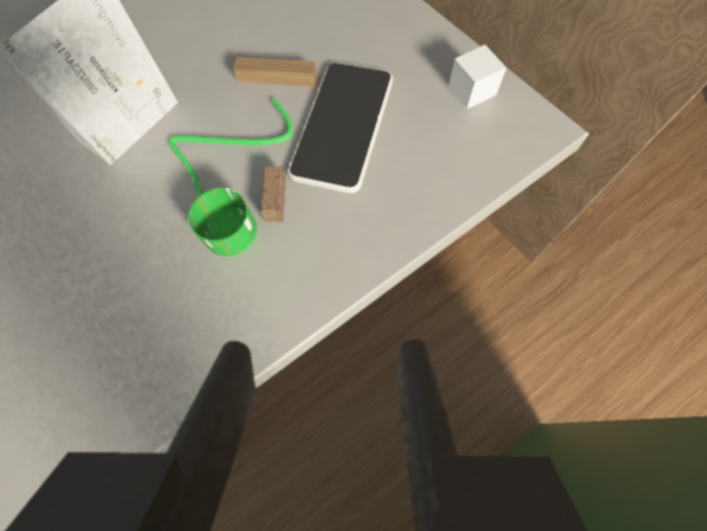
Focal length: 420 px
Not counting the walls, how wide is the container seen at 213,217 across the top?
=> ~5.3 centimeters
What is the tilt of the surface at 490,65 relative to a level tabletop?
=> ~0 degrees
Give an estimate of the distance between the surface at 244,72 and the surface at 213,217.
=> ~17.7 centimeters
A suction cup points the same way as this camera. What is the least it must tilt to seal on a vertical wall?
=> ~68 degrees
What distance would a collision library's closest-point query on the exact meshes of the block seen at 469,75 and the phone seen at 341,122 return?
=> ~6.2 centimeters
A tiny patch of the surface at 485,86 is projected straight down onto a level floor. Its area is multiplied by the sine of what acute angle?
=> ~0 degrees
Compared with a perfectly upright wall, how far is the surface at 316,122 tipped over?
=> ~90 degrees
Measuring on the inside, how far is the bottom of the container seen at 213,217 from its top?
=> ~3.4 centimeters
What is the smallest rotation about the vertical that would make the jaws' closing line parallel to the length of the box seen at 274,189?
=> ~90 degrees
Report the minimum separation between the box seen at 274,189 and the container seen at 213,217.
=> ~0.9 centimeters
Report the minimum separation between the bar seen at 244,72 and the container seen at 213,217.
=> ~16.2 centimeters
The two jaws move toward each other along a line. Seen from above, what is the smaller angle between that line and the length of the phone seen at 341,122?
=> ~74 degrees
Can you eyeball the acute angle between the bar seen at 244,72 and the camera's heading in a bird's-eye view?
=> ~79 degrees
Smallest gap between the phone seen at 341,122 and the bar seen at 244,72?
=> ~0.7 centimeters
